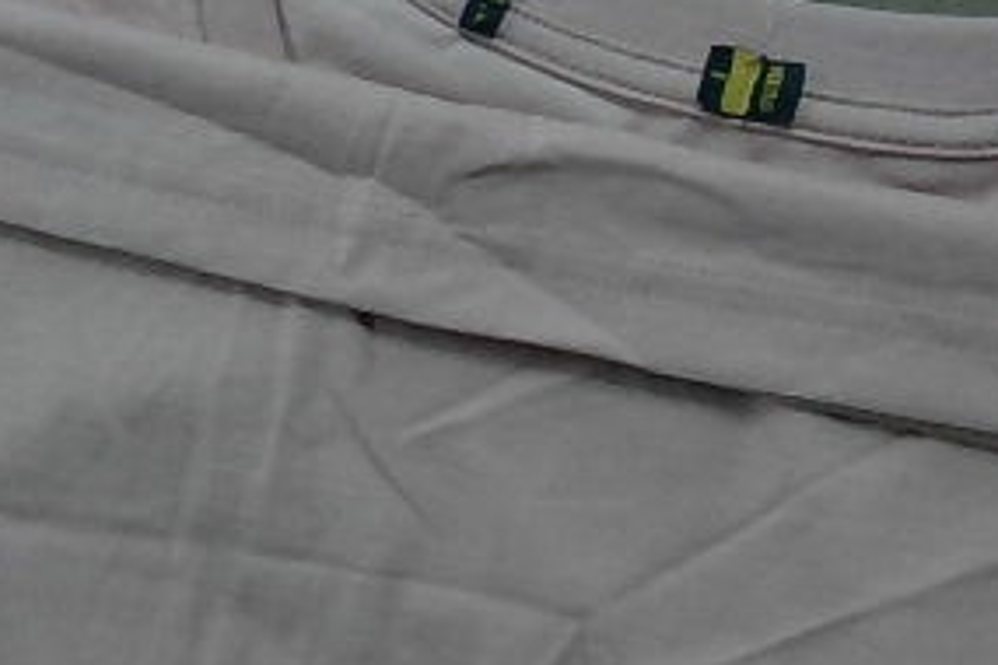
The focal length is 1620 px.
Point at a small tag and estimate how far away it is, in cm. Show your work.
Pixel: (747, 85)
Endpoints: (706, 74), (797, 98)
Apparent size = √((797 - 706)² + (98 - 74)²) = 94 px
Actual size ≈ 1.6 cm
Depth = focal length · actual size / apparent size = 1620 · 1.6 / 94 = 27.6 cm
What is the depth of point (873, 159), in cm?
27.8
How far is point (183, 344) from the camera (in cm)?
29.8
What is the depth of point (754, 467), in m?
0.277
